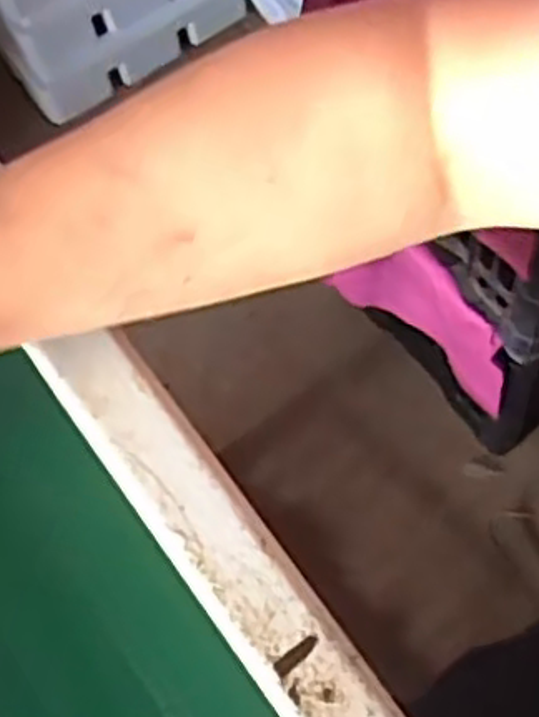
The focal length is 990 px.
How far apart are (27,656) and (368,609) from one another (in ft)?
1.841

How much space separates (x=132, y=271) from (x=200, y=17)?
0.911m

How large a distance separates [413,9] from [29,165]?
0.132 meters

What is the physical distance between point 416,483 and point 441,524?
0.049 meters

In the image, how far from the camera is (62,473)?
1.378 feet

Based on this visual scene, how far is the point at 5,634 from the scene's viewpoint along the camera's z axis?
40.1 cm

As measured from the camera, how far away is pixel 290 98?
327 millimetres

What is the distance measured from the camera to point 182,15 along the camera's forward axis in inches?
46.34

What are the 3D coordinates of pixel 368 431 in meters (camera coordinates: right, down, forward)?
(0.099, 0.074, 0.983)

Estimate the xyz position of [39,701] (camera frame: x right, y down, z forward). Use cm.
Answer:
(-9.0, 13.4, 38.5)

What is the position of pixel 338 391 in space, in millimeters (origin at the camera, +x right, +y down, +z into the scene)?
(70, 35, 995)

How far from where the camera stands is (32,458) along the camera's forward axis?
0.424 meters

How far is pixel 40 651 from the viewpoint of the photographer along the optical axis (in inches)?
15.57

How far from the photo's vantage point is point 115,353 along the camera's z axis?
15.22 inches

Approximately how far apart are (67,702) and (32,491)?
0.089 m

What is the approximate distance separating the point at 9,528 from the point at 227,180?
0.180 metres

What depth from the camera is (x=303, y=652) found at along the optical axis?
0.331 meters

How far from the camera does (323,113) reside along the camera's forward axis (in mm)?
326
